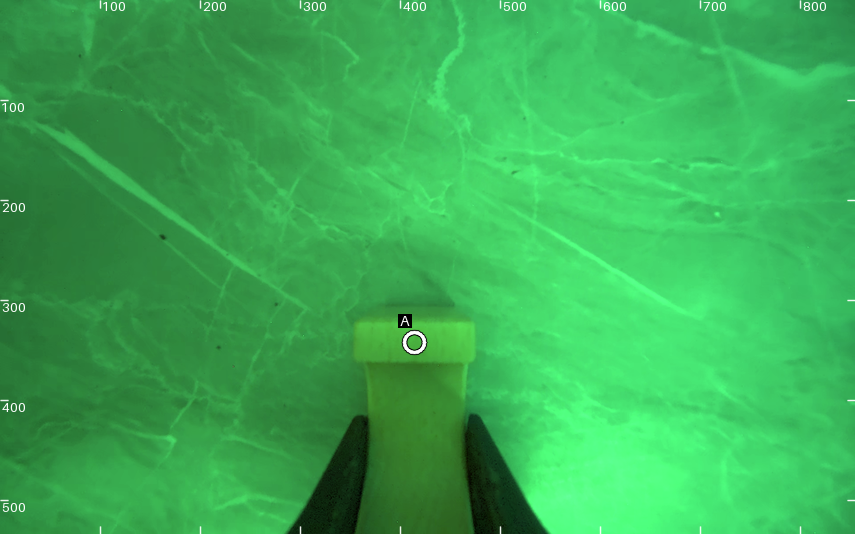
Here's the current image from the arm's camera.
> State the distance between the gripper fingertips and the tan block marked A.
1.6 inches.
